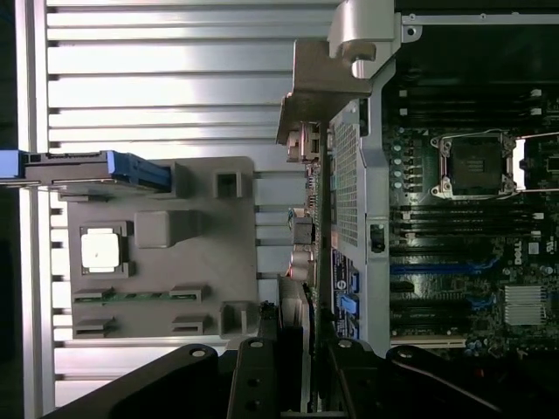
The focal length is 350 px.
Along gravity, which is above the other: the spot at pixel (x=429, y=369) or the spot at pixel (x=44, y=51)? the spot at pixel (x=429, y=369)
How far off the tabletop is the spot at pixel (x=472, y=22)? 16.6cm
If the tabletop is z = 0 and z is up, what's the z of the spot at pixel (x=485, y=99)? 2.1cm
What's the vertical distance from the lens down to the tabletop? 40.6cm
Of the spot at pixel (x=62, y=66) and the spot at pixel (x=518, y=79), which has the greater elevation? the spot at pixel (x=518, y=79)
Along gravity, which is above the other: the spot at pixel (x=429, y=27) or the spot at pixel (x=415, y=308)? the spot at pixel (x=429, y=27)
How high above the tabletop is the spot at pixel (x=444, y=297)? 1.7cm
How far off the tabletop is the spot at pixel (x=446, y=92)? 2.1cm
